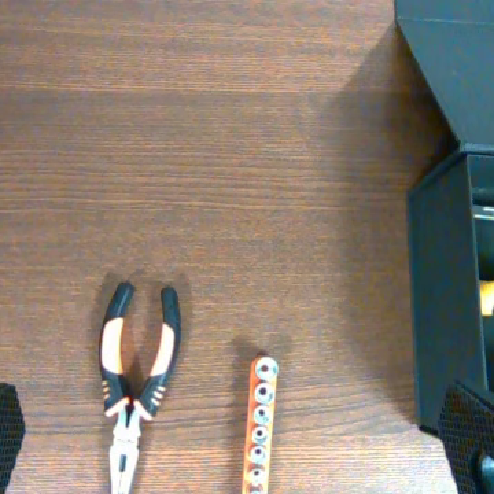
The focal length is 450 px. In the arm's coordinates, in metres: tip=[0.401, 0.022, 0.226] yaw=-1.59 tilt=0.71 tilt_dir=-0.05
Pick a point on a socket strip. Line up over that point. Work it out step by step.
Socket strip: at (265, 368)
Where the gripper would land: (223, 374)
Gap right in the picture ≈ 0.029 m
Gap up in the picture ≈ 0.005 m
Picture right, in the arm's axes = (cos(yaw), sin(yaw)) = (cos(-1.59), sin(-1.59)) = (-0.019, -1.000)
Picture up, in the arm's axes = (-sin(yaw), cos(yaw)) = (1.000, -0.019)
Move = gap right * picture right + gap up * picture up = 0.029 * (-0.019, -1.000) + 0.005 * (1.000, -0.019) = (0.004, -0.029) m
New position = tip + move = (0.401, 0.022) + (0.004, -0.029) = (0.405, -0.007) m
Distance to move = sqrt(0.004^2 + (-0.029)^2) = 0.029 m
Lined up already (within 0.02 m)? 0.029 >= 0.02, so no
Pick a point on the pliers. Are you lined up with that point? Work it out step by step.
Pliers: at (133, 409)
Where the gripper would land: (223, 374)
Gap right in the picture ≈ -0.061 m
Gap up in the picture ≈ -0.023 m
Picture right, in the arm's axes = (cos(yaw), sin(yaw)) = (cos(-1.59), sin(-1.59)) = (-0.019, -1.000)
Picture up, in the arm's axes = (-sin(yaw), cos(yaw)) = (1.000, -0.019)
Move = gap right * picture right + gap up * picture up = -0.061 * (-0.019, -1.000) + (-0.023) * (1.000, -0.019) = (-0.022, 0.061) m
New position = tip + move = (0.401, 0.022) + (-0.022, 0.061) = (0.379, 0.083) m
Distance to move = sqrt((-0.022)^2 + 0.061^2) = 0.065 m
Lined up (within 0.02 m)? 0.065 >= 0.02, so no
